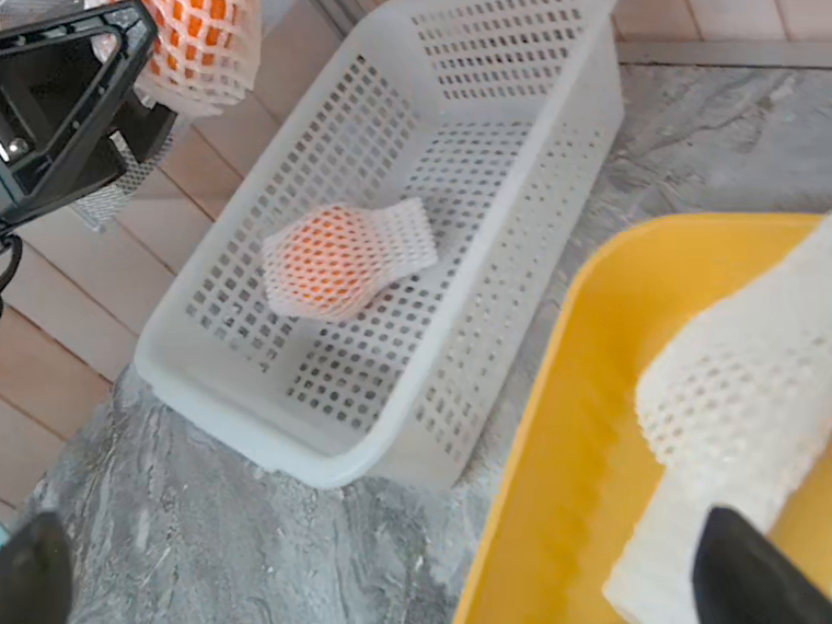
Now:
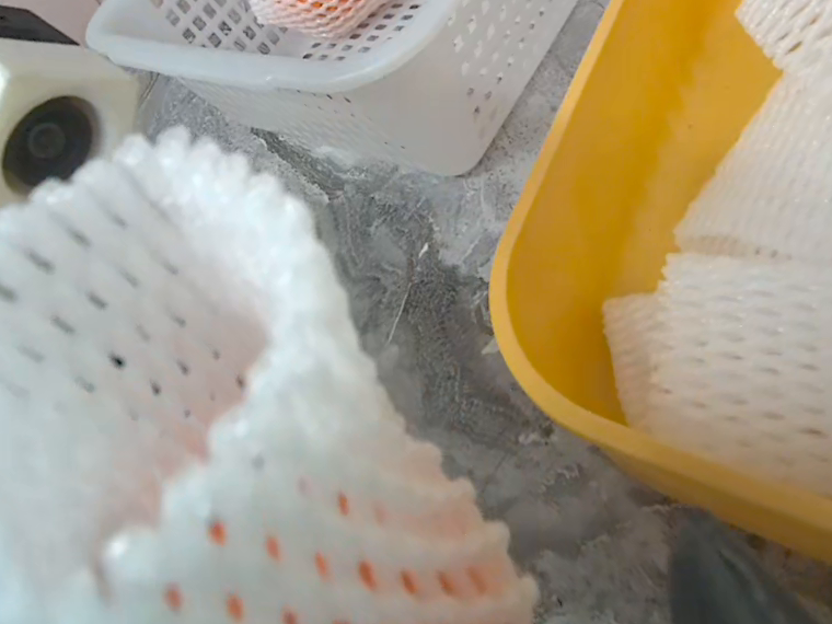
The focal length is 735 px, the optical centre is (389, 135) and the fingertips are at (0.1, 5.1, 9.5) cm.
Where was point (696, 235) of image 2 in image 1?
[614, 604]
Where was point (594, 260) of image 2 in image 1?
[543, 610]
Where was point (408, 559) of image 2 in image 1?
out of view
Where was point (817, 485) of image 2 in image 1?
out of view
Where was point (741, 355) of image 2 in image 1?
out of view
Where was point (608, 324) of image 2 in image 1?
out of view
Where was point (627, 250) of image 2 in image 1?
[573, 593]
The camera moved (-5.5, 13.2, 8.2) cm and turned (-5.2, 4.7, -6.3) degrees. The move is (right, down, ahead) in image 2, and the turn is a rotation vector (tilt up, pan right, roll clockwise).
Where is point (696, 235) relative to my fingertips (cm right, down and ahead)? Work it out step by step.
Match in image 1: (614, 604)
Lens distortion: small, but non-square pixels can throw off triangulation
Estimated depth ~ 24.7 cm
Right of the camera ~ 10.4 cm
Down from the camera ~ 3.2 cm
From the fingertips = (right, down, depth) - fingertips = (10.4, 3.2, 24.7) - (0.1, 5.1, 9.5) = (10.3, -1.9, 15.2) cm
Would the fingertips close on that exact spot? no
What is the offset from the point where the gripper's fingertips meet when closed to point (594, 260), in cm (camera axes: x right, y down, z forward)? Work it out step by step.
Match in image 1: (543, 610)
Lens distortion: small, but non-square pixels can throw off triangulation
Estimated depth ~ 25.9 cm
Right of the camera ~ 7.3 cm
Down from the camera ~ 4.1 cm
From the fingertips = (right, down, depth) - fingertips = (7.3, 4.1, 25.9) - (0.1, 5.1, 9.5) = (7.2, -1.0, 16.4) cm
Would the fingertips close on that exact spot? no
